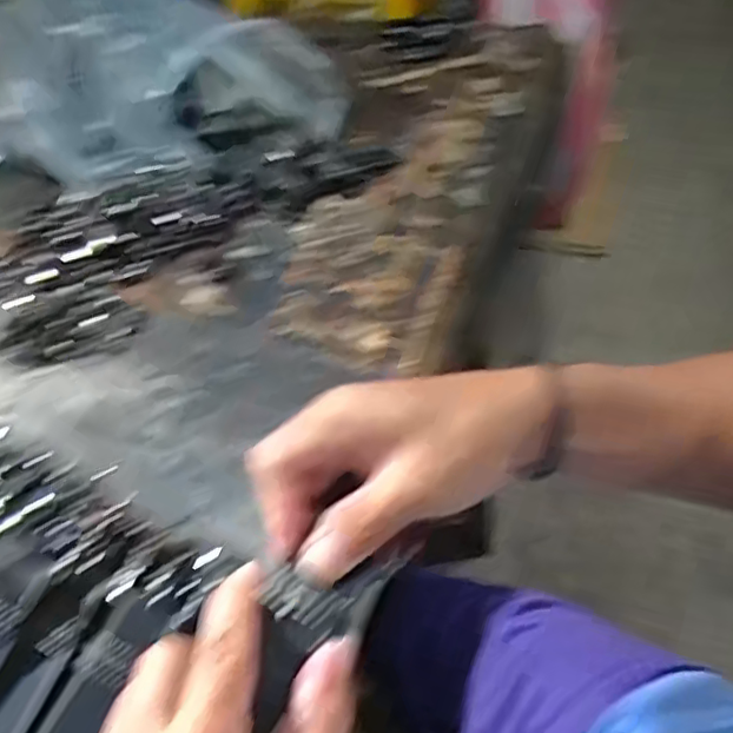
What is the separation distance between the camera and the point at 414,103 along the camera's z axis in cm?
78.5

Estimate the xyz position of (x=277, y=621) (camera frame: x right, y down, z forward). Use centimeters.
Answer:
(-3.5, 10.0, 27.4)

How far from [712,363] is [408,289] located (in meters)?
0.30

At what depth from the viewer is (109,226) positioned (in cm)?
65.1

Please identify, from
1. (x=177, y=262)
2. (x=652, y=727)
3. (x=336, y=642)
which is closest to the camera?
(x=336, y=642)

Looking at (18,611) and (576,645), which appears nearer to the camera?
(18,611)

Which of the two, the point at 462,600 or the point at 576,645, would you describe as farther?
the point at 462,600

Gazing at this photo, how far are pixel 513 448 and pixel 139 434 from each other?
1.061 ft

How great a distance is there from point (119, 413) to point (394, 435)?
1.044 ft

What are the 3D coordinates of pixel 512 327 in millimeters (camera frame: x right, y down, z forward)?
(306, -83, 1501)

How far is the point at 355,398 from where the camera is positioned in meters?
0.29

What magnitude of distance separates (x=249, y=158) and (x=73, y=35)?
0.18 meters

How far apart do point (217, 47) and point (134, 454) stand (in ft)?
1.40

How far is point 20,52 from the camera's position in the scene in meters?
0.63

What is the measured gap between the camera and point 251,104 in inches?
29.96

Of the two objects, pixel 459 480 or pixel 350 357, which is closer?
pixel 459 480

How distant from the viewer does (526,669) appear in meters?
0.51

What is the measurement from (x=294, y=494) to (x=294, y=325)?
315 millimetres

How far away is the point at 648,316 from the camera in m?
1.53

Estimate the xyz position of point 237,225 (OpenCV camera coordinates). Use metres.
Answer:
(-0.121, -0.132, 0.660)

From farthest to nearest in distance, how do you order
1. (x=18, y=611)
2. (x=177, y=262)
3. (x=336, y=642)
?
(x=177, y=262)
(x=18, y=611)
(x=336, y=642)

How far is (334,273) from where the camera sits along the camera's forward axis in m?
0.62

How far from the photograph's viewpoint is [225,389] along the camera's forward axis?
0.55 meters
